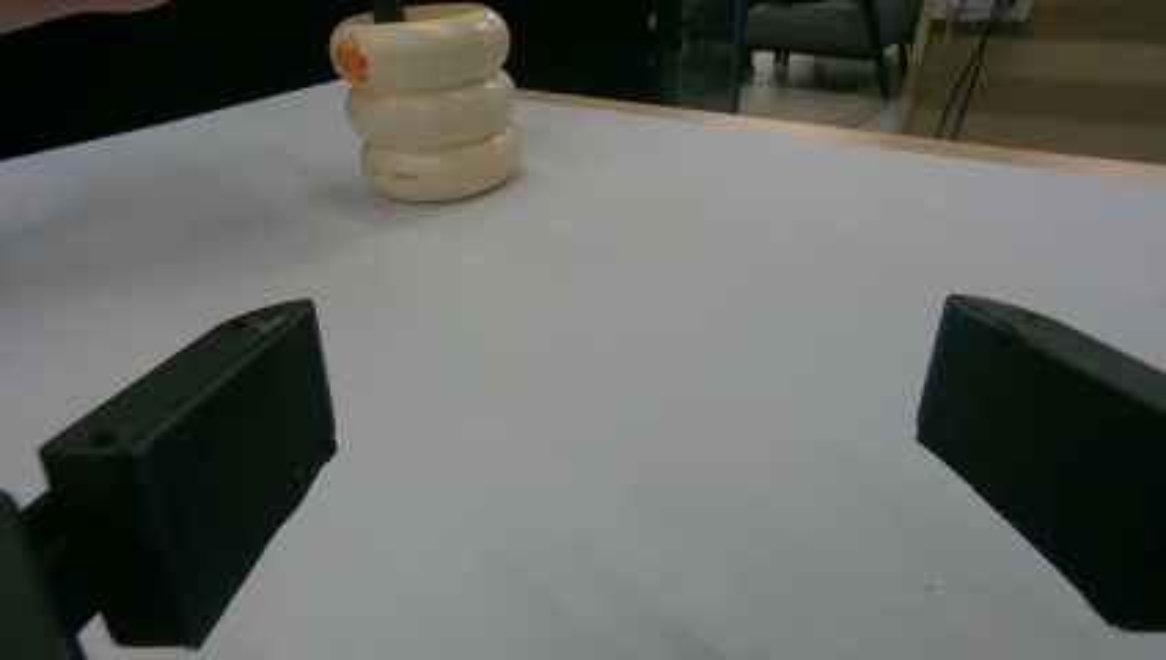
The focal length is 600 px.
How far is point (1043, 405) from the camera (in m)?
0.07
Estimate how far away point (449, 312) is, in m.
0.27
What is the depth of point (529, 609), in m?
0.15
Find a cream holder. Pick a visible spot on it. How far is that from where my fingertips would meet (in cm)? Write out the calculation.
Where the fingertips would meet: at (628, 375), depth ≈ 11.2 cm
Cream holder: at (430, 94), depth ≈ 33.3 cm
Ahead = object depth - fingertip depth = 33.3 - 11.2 = 22.1 cm
Right of the fingertips ≈ -9.3 cm
Down from the fingertips ≈ -14.1 cm
Distance = √(ahead² + right² + down²) = √(22.1² + (-9.3)² + (-14.1)²) = 27.8 cm
